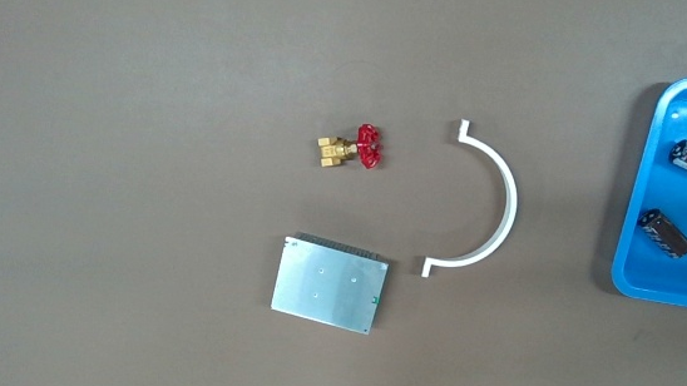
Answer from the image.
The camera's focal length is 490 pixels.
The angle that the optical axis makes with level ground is 80 degrees.
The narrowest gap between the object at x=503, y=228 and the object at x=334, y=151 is 8.7 centimetres.
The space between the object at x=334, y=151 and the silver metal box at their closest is 8.6 centimetres.
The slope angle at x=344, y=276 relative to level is 1 degree.
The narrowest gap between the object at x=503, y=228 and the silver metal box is 4.3 centimetres.
